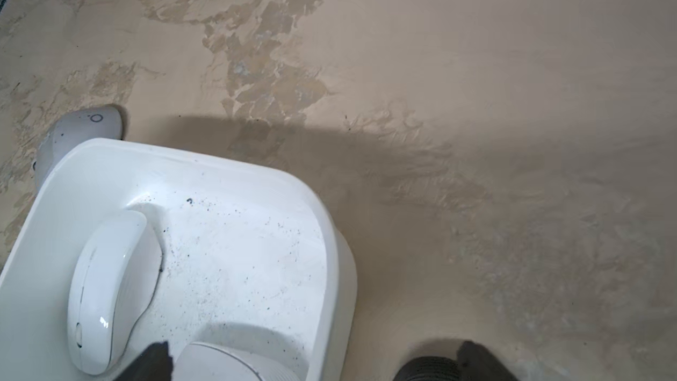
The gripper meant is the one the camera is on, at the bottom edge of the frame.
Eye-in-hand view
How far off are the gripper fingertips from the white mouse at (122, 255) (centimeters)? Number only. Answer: 22.1
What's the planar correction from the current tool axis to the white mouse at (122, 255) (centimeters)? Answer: 14.3 to the left; 8.7 down
